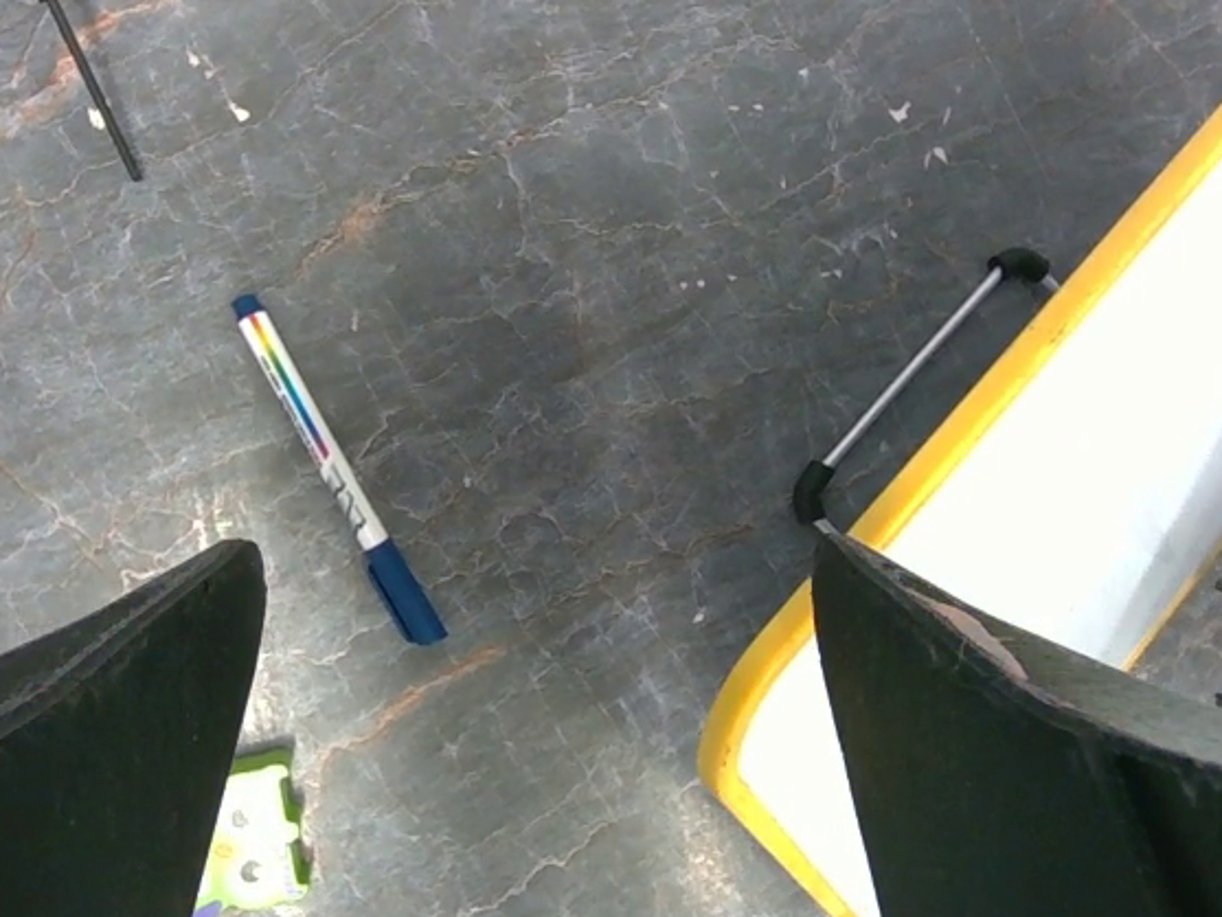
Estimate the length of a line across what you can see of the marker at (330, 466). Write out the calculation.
Real size ~ 14.1 cm
Opposite edges: (236, 299), (430, 643)
Size in pixels = sqrt((430 - 236)**2 + (643 - 299)**2) = 395 px
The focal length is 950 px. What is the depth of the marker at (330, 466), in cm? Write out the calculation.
Depth = focal length * real size / size in pixels = 950 * 14.1 / 395 = 33.9 cm
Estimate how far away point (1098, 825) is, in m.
0.072
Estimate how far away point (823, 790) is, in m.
0.179
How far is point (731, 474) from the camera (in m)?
0.380
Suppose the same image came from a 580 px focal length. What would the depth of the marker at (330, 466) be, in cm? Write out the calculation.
Depth = focal length * real size / size in pixels = 580 * 14.1 / 395 = 20.7 cm
